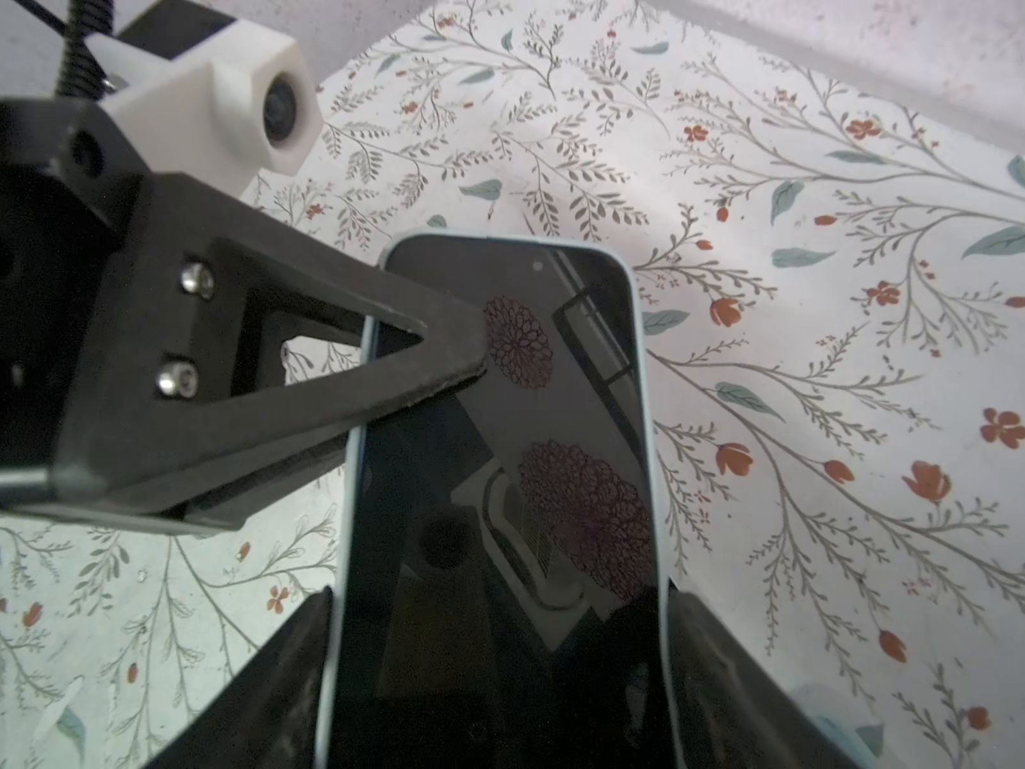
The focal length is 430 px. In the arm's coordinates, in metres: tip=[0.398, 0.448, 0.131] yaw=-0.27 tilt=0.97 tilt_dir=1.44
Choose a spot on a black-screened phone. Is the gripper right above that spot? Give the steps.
Black-screened phone: pixel (511, 411)
Where the gripper would land: (498, 619)
Error right in the image ≈ 0.005 m
Error up in the image ≈ 0.041 m
Image right, in the arm's axes = (cos(yaw), sin(yaw)) = (cos(-0.27), sin(-0.27)) = (0.964, -0.267)
Image up, in the arm's axes = (-sin(yaw), cos(yaw)) = (0.267, 0.964)
Move = error right × image right + error up × image up = 0.005 × (0.964, -0.267) + 0.041 × (0.267, 0.964) = (0.016, 0.038) m
Goal = tip + move = (0.398, 0.448) + (0.016, 0.038) = (0.414, 0.486) m
Length of the move = √(0.016² + 0.038²) = 0.041 m
Lined up (within 0.02 m)? 0.041 ≥ 0.02, so no
